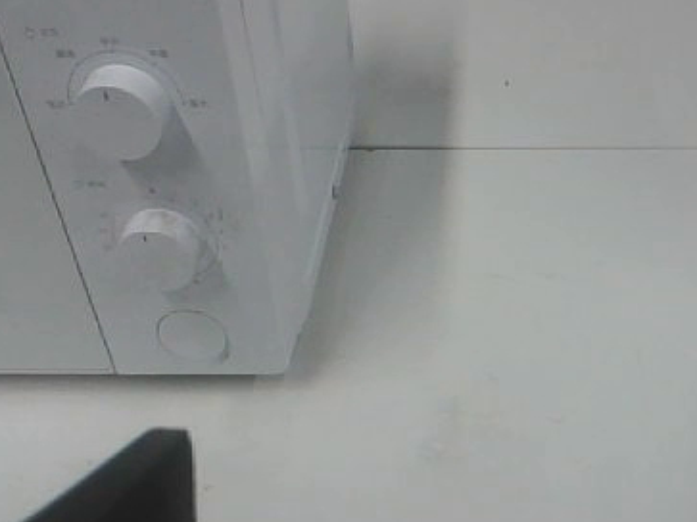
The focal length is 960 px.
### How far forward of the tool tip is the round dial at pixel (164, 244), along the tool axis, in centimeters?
30.5 centimeters

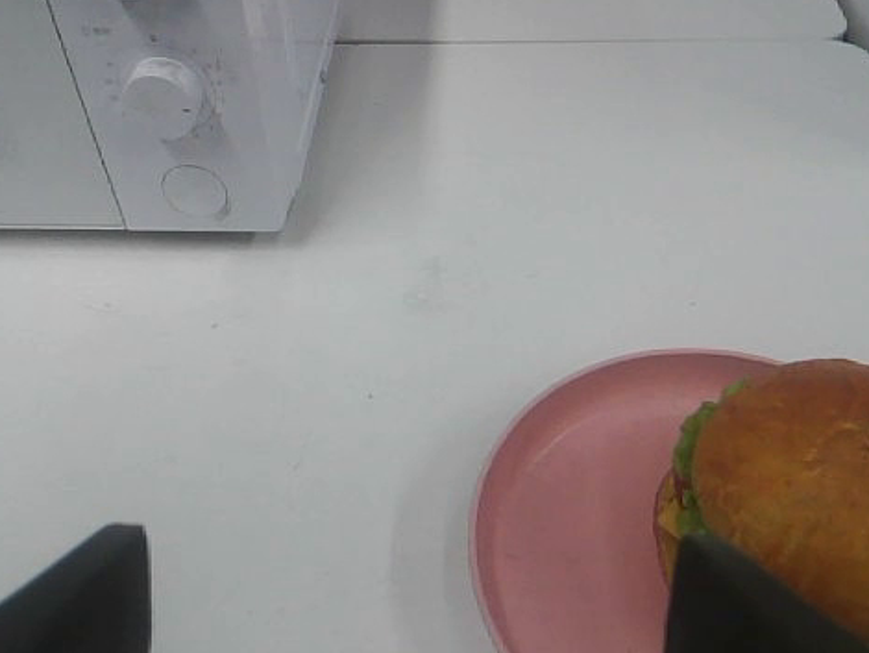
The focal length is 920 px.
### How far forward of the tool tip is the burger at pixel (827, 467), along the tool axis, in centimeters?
17.4 centimeters

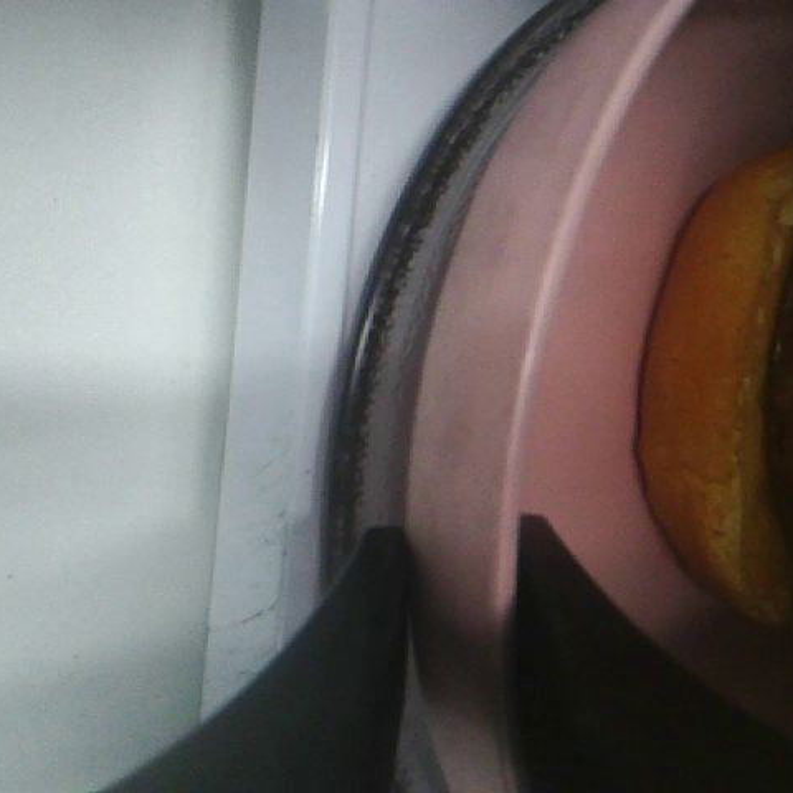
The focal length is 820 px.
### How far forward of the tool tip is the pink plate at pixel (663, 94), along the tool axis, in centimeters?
6.3 centimeters

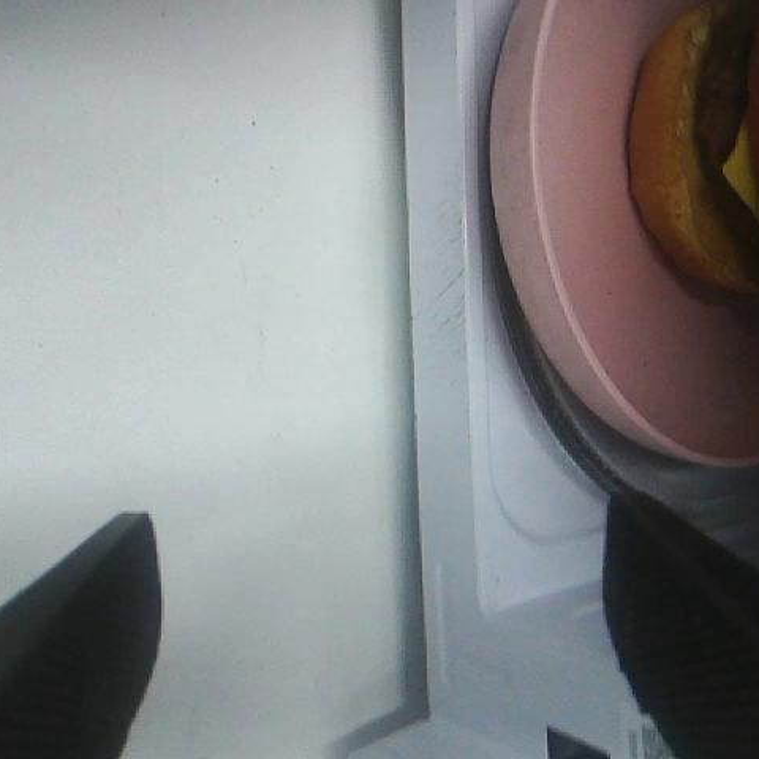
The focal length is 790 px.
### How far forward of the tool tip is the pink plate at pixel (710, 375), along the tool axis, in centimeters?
17.0 centimeters

